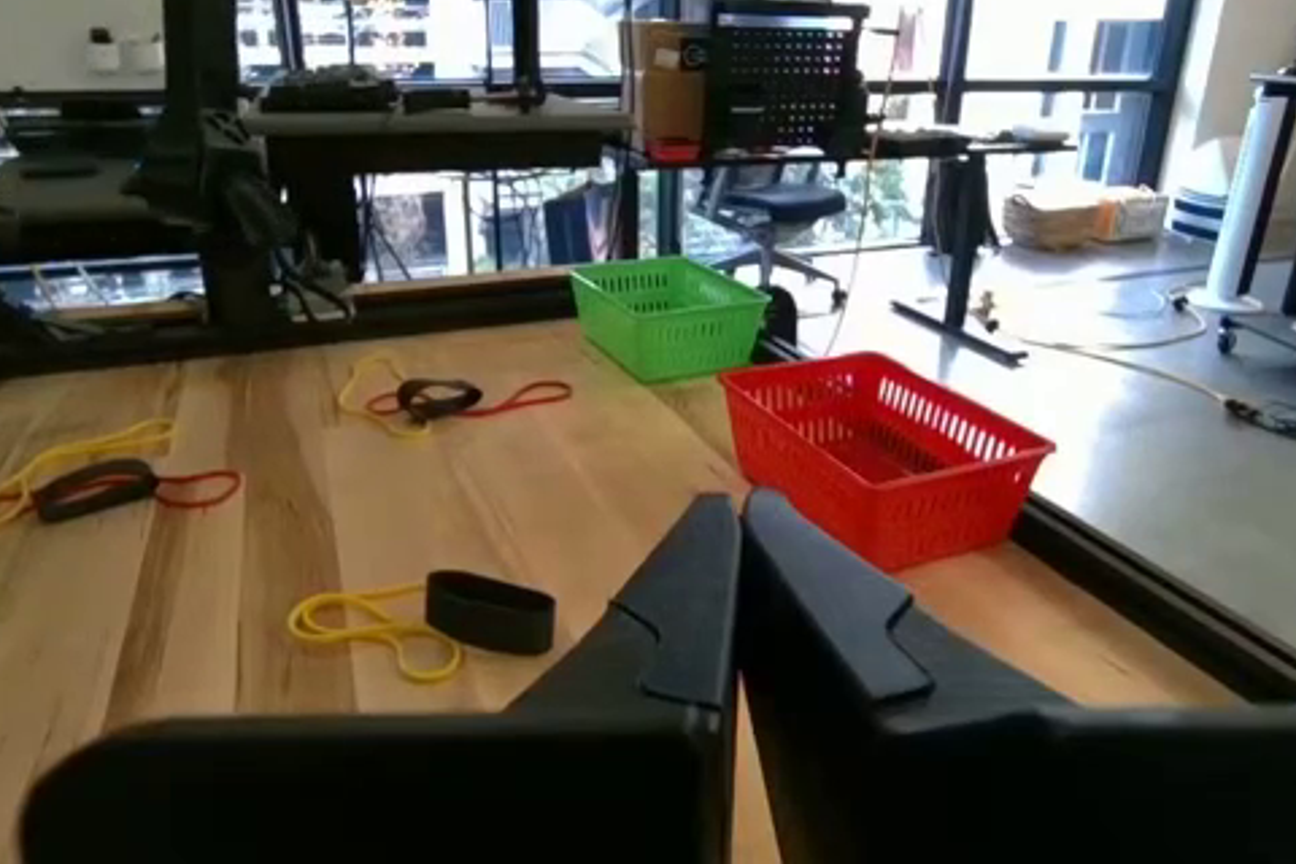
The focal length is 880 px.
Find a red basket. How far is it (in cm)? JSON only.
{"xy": [876, 441], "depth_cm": 52.6}
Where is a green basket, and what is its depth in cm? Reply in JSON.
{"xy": [673, 319], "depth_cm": 61.8}
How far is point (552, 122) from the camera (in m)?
1.082
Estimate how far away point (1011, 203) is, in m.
4.623
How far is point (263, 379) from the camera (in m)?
0.642
